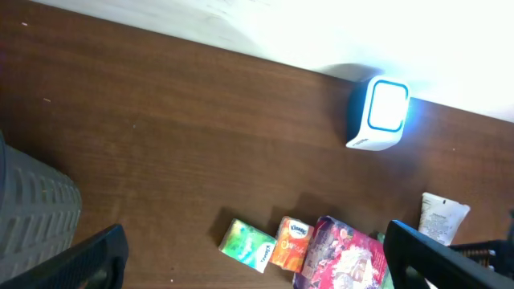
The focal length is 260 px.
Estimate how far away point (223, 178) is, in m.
0.433
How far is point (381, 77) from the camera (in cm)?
44.7
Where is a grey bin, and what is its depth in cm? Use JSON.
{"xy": [40, 193], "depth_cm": 22.7}
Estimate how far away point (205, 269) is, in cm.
39.7
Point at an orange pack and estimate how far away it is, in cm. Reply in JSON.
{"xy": [295, 231], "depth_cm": 42.1}
